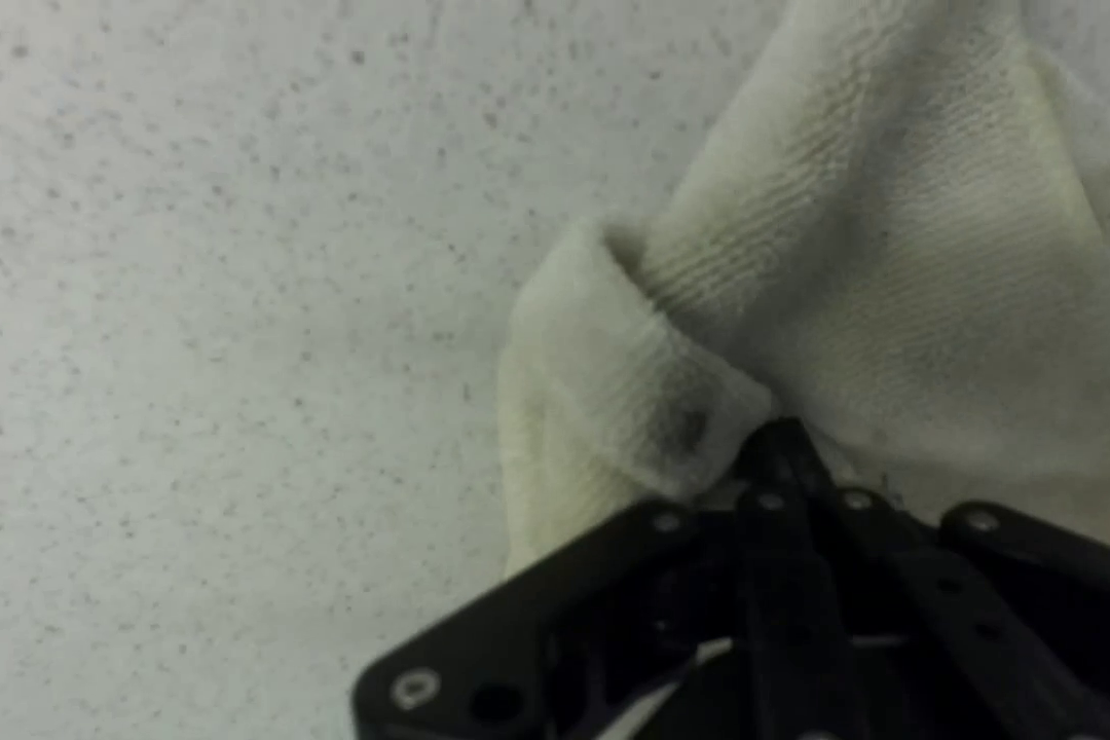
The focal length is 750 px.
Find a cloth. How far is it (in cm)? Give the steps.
Location: (862, 289)
Opposite edges: (523, 288), (1109, 273)
Apparent span = sqrt((1109 - 523)^2 + (288 - 273)^2) = 586 px
Real span ≈ 12.2 cm
Depth = focal length * real span / apparent span = 750 * 12.2 / 586 = 15.6 cm
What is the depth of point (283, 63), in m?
0.130
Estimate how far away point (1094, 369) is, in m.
0.169
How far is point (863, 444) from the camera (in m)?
0.173
